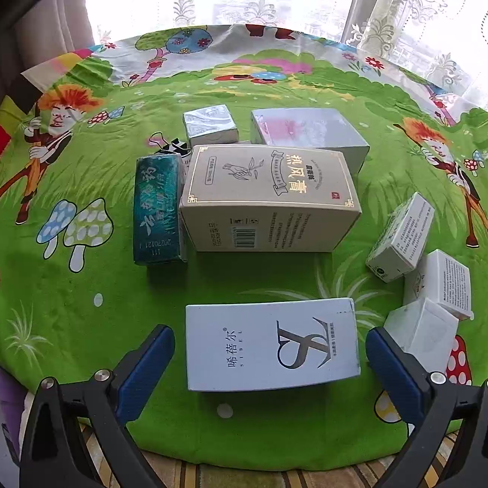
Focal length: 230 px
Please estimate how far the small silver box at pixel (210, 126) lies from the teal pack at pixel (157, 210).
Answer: 89 millimeters.
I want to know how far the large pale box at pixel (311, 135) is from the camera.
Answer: 164 millimeters.
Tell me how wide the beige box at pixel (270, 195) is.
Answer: 67 millimeters.
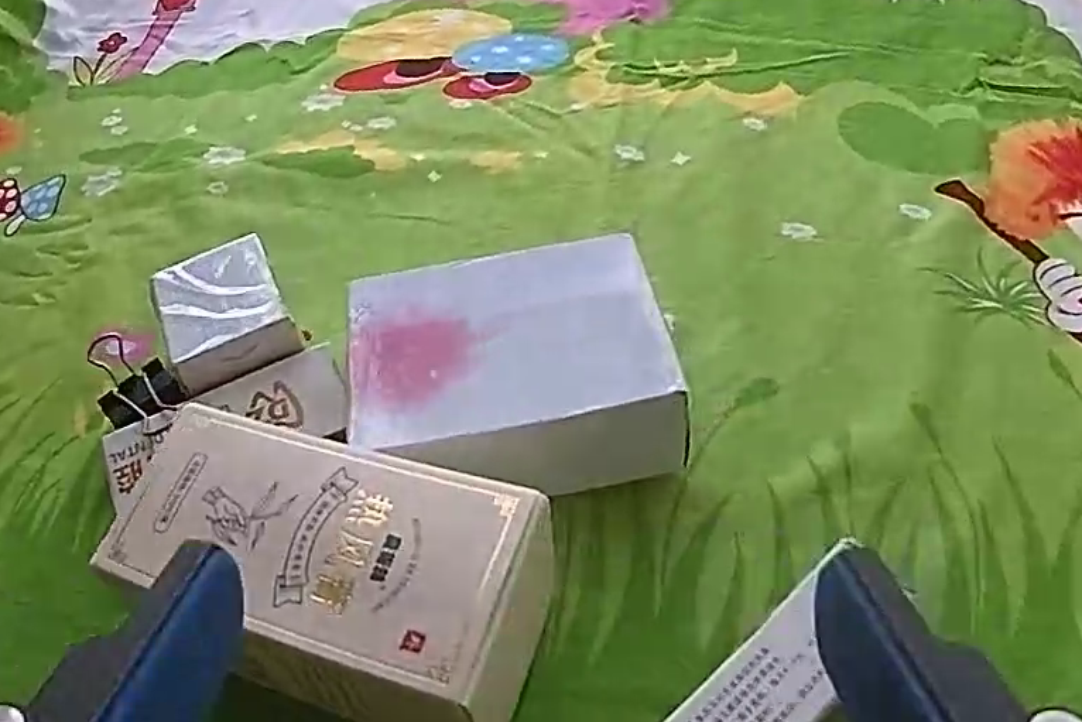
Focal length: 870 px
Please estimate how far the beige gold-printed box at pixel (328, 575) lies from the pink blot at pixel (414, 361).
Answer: 75 millimeters.
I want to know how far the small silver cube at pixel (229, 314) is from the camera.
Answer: 254 millimeters.
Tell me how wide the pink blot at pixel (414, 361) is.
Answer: 33 millimeters.
